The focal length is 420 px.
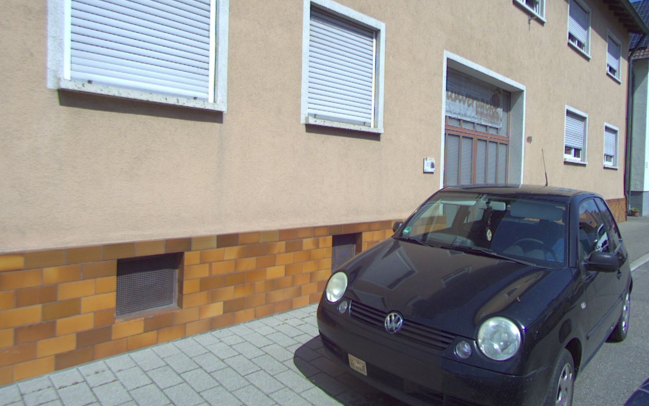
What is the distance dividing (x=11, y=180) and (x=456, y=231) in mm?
3917

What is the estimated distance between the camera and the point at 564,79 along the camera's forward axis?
34.9ft

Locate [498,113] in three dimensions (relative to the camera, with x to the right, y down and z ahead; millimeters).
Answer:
(3566, -1765, 8699)

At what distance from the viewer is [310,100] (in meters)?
4.81

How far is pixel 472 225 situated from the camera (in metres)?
4.94

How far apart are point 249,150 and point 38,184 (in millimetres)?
1794

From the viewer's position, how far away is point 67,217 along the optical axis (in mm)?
3036

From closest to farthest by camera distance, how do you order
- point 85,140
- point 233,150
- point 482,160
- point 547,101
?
point 85,140, point 233,150, point 482,160, point 547,101

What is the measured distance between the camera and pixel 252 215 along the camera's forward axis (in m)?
4.22

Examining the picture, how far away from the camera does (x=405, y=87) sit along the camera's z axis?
5873 millimetres

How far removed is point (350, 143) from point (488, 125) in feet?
14.5

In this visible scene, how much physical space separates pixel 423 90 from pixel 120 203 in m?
4.54

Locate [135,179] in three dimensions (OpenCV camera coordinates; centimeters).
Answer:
(-153, -18, 337)

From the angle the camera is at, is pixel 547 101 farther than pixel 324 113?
Yes

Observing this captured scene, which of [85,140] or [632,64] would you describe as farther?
[632,64]

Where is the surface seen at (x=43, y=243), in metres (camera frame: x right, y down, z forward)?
(-1.98, 0.27, 2.93)

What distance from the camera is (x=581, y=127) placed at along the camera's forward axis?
12.1 meters

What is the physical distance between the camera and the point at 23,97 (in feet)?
9.22

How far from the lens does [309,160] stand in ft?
15.5

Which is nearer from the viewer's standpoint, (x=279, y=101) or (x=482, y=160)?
(x=279, y=101)

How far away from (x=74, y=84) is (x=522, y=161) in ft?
28.3

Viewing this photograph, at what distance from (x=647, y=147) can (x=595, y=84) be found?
8.95 m

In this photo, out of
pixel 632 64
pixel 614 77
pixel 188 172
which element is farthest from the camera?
pixel 632 64
